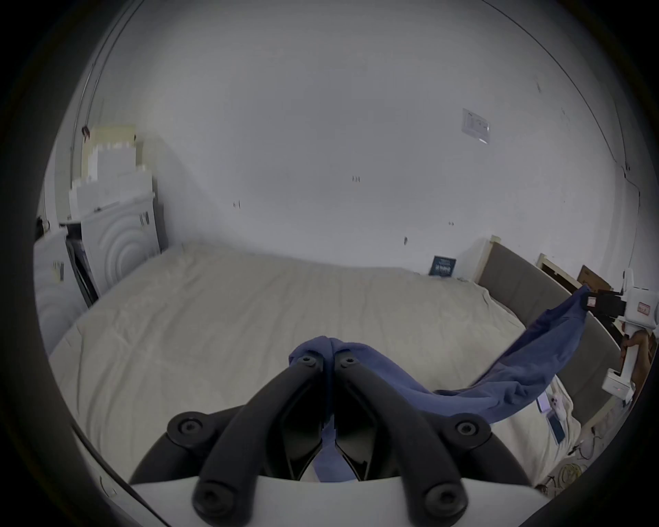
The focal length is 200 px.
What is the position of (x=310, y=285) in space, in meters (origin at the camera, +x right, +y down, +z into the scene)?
(-0.083, 0.091, 0.833)

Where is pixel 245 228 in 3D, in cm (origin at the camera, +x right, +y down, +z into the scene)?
(-48.7, -20.5, 104.5)

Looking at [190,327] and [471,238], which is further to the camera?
[471,238]

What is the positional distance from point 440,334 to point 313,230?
0.791 m

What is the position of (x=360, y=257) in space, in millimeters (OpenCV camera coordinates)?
(177, -40, 1102)

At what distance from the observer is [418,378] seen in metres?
0.453

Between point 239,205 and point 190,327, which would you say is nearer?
point 190,327

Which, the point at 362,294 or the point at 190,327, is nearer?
the point at 190,327

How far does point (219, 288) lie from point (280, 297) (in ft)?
0.842

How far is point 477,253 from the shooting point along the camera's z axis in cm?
106.7

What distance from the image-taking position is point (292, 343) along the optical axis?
1.736ft

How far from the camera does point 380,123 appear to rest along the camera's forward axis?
2.585 ft

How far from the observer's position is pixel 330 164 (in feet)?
2.932

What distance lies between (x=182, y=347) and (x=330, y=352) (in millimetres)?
560

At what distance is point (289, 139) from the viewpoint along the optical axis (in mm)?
836

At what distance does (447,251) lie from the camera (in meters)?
1.072

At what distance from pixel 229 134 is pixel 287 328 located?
3.363ft

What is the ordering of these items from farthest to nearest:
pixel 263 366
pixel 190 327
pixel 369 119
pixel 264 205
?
pixel 264 205 → pixel 369 119 → pixel 190 327 → pixel 263 366

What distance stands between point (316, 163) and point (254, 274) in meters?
0.620

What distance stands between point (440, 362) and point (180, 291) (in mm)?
974

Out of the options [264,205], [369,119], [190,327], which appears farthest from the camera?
[264,205]

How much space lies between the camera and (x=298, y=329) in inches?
22.99

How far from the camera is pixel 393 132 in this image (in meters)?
0.805
